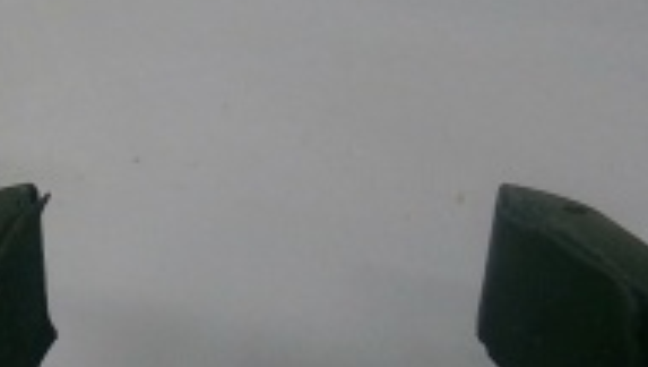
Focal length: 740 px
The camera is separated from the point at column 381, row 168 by 6.7 inches.
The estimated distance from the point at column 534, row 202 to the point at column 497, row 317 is 0.6 inches.
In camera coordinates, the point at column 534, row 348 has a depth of 3.7 inches.
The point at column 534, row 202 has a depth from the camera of 3.9 inches.
